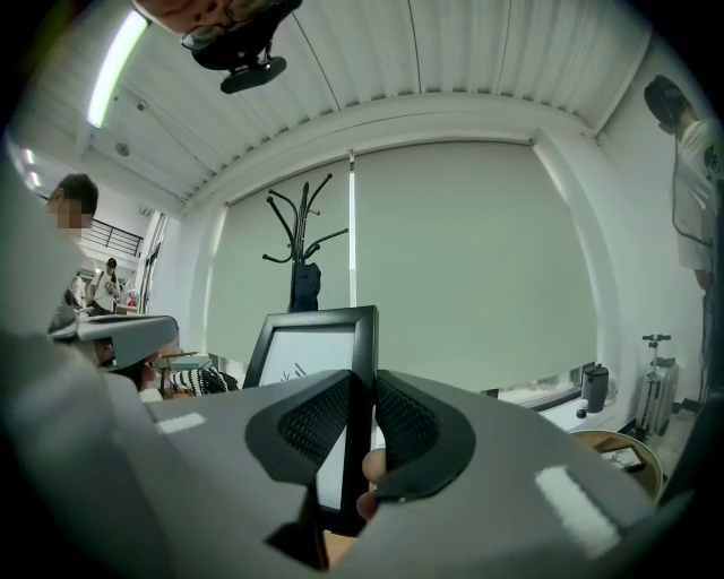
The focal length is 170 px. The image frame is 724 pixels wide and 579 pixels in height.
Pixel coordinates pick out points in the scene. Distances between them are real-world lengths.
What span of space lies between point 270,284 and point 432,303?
47.17 inches

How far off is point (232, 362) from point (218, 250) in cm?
129.9

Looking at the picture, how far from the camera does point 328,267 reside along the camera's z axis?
3.789 feet

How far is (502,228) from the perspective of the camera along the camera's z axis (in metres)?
0.870

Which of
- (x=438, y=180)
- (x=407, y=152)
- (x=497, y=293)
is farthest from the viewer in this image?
(x=407, y=152)

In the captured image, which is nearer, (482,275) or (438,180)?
(482,275)

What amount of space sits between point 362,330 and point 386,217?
1.114 meters

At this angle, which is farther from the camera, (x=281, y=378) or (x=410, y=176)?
(x=410, y=176)

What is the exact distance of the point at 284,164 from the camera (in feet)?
4.540

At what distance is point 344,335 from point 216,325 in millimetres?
2015

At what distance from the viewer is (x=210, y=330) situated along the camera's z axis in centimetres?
144.5

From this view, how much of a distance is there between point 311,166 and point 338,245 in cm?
93.9

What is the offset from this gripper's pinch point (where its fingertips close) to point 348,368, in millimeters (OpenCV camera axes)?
(-2, 4, 6)

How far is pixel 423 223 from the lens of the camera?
1.022 m

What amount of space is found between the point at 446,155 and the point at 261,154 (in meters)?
1.726

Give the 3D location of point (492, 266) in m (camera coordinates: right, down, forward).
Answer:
(0.774, -0.121, 0.859)

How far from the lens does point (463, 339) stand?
84.2 cm

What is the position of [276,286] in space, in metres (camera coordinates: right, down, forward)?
(-0.672, 0.000, 1.254)

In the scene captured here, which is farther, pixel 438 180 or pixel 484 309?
pixel 438 180

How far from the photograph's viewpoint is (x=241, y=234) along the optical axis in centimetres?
153.2

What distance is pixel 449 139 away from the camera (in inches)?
41.37

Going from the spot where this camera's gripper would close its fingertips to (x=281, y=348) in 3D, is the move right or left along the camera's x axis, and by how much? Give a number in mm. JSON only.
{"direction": "left", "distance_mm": 59}

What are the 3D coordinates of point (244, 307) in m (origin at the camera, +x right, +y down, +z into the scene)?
(-1.038, 0.181, 1.329)

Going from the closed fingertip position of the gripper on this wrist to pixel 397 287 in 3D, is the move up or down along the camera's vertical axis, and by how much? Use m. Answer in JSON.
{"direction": "up", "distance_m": 0.046}

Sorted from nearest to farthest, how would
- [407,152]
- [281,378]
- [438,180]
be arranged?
[281,378] → [438,180] → [407,152]

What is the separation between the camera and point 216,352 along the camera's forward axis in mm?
1370

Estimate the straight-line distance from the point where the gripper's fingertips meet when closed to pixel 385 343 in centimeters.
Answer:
90.7
